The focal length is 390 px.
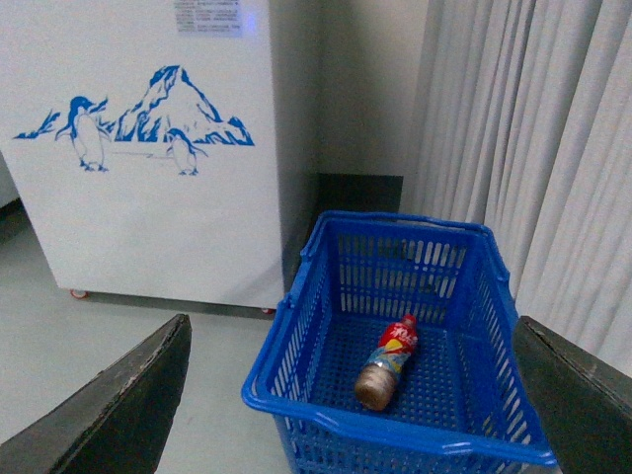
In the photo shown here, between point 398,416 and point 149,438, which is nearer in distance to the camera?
point 149,438

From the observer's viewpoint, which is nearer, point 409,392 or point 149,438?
point 149,438

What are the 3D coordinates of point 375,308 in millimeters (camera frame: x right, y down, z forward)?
(121, 136, 803)

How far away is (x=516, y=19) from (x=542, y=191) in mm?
227

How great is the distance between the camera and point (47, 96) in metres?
0.588

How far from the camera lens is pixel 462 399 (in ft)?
2.138

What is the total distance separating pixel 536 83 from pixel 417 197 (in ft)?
2.174

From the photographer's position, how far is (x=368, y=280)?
0.780 metres

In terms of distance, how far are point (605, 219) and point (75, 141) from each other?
73.2cm

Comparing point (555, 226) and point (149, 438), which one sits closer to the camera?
point (149, 438)

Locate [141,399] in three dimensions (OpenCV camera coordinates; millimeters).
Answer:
(-34, 31, 77)

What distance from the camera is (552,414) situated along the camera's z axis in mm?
85

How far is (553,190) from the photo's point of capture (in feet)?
1.553

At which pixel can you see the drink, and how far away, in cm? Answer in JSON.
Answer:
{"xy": [388, 362], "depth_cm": 66.3}

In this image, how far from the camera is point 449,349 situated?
73.0cm

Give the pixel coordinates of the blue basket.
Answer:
(395,427)

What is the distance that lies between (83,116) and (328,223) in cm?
42.9

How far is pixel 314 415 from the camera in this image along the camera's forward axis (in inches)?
15.33

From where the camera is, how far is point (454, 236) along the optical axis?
2.168 ft
